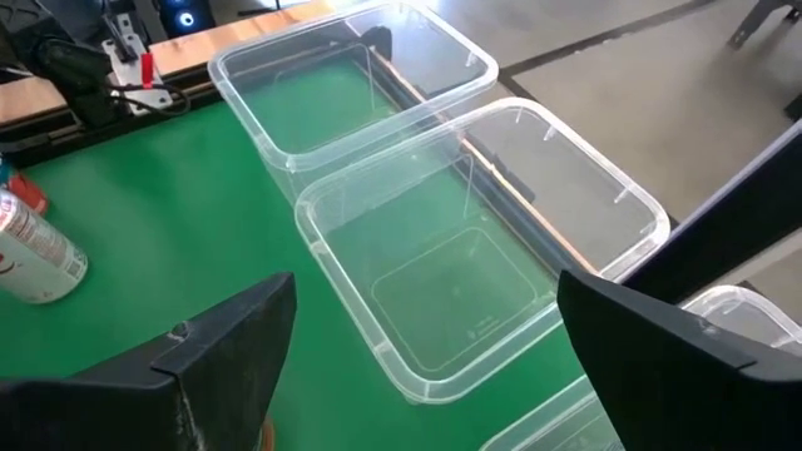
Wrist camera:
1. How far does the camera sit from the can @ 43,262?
Roughly 37.9 centimeters from the viewpoint.
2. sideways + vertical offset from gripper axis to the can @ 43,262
It's 34.6 centimeters left and 11.1 centimeters down.
